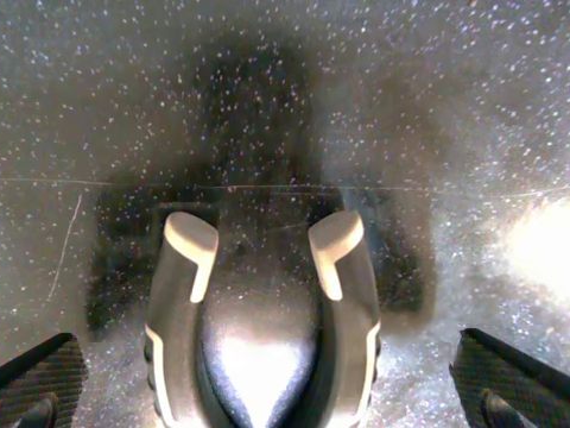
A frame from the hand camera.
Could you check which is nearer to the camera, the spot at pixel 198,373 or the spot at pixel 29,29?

the spot at pixel 29,29

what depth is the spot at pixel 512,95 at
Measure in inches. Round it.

4 inches

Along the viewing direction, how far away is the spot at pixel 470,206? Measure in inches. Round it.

4 inches

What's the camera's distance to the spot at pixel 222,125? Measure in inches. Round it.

3 inches

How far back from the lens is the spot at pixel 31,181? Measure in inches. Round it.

3 inches

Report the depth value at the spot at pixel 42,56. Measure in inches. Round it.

3 inches

